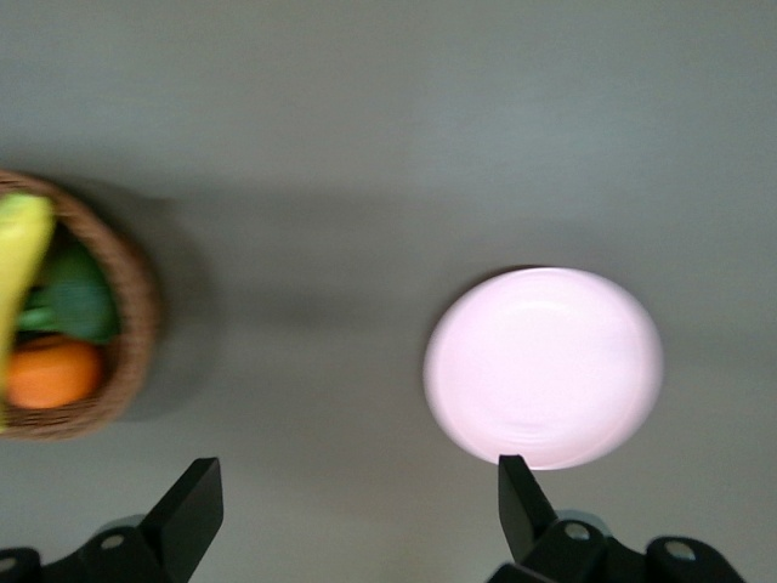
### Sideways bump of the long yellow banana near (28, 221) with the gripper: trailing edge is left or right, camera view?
right

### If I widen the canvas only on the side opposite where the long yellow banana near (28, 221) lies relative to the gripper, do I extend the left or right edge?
right

